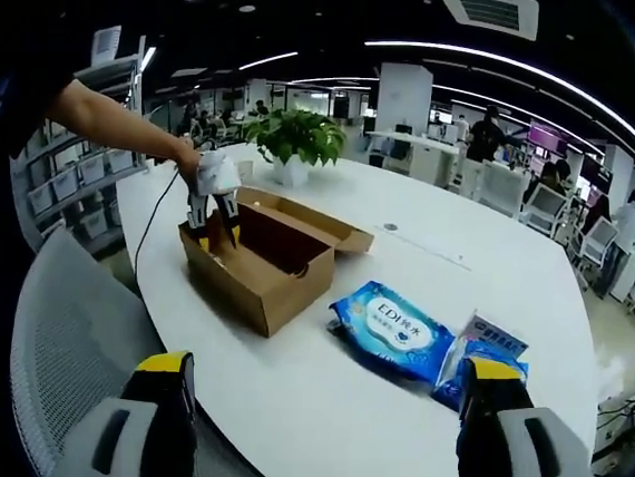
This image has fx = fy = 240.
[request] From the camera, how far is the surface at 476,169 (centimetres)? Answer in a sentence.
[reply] The surface at 476,169 sits 222.8 cm from the camera.
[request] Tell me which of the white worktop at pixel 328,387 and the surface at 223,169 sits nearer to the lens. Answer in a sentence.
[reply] Looking at the white worktop at pixel 328,387 and the surface at 223,169, what sits nearer the lens is the white worktop at pixel 328,387.
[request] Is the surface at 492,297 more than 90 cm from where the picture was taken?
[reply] nope
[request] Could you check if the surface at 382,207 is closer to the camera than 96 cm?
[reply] yep
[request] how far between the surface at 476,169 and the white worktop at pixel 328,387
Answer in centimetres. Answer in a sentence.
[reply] The surface at 476,169 and the white worktop at pixel 328,387 sit about 287.9 cm from each other.
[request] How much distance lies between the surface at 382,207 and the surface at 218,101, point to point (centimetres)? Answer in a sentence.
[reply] The distance separating the surface at 382,207 and the surface at 218,101 is roughly 622.9 cm.
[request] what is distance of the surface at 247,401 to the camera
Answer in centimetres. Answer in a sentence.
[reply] Relative to the camera, the surface at 247,401 sits at a depth of 23.5 cm.
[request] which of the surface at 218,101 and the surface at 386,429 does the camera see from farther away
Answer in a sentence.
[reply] Comparing the surface at 386,429 and the surface at 218,101, the more distant object is the surface at 218,101.
